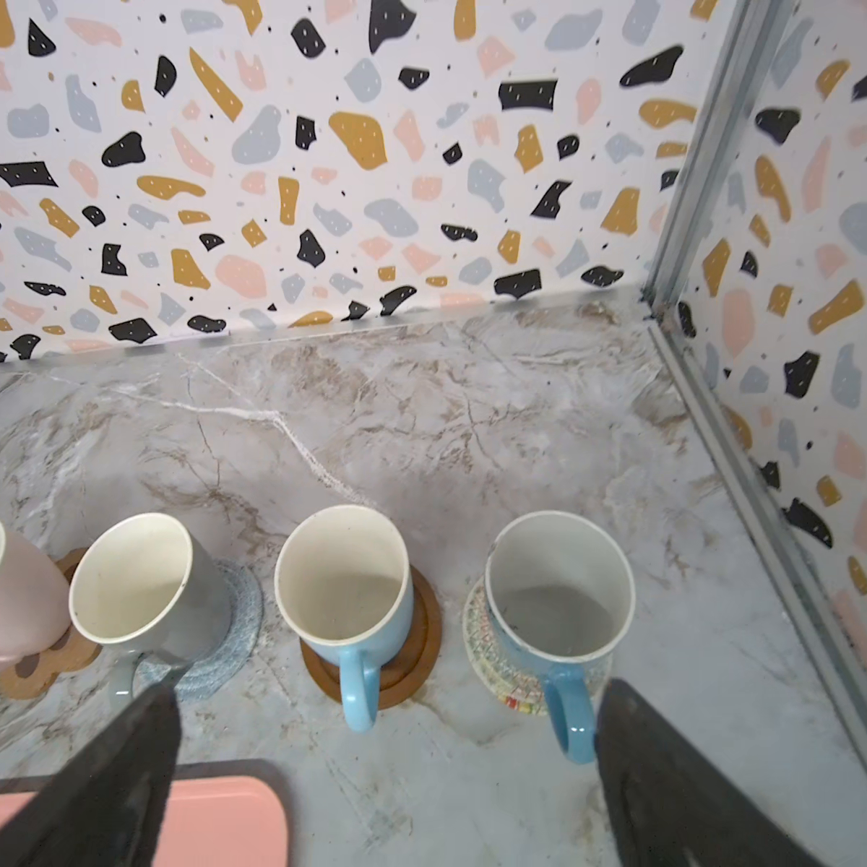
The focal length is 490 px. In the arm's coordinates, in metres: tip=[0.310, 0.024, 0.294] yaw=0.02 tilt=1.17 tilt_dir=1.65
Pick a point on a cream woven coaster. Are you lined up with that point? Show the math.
Cream woven coaster: pixel (478, 645)
Where the gripper would land if lowered vertically: (443, 816)
Offset right in the picture ≈ 0.034 m
Offset up in the picture ≈ 0.093 m
Picture right, in the arm's axes = (cos(yaw), sin(yaw)) = (cos(0.02), sin(0.02)) = (1.000, 0.020)
Picture up, in the arm's axes = (-sin(yaw), cos(yaw)) = (-0.020, 1.000)
Move = offset right · picture right + offset up · picture up = 0.034 · (1.000, 0.020) + 0.093 · (-0.020, 1.000) = (0.032, 0.094) m
Target = tip + move = (0.310, 0.024) + (0.032, 0.094) = (0.342, 0.118) m
Length of the move = √(0.032² + 0.094²) = 0.099 m
Lined up (within 0.02 m)? 0.099 ≥ 0.02, so no
